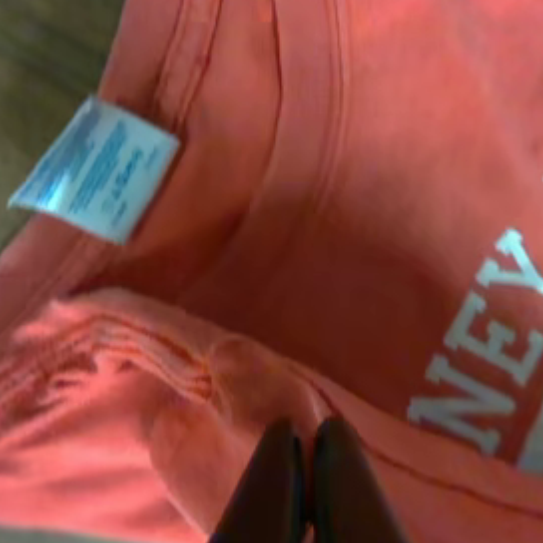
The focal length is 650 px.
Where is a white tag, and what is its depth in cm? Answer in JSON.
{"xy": [94, 180], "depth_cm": 17.5}
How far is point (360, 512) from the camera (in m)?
0.066
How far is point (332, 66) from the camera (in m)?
0.196
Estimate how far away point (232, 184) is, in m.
0.193
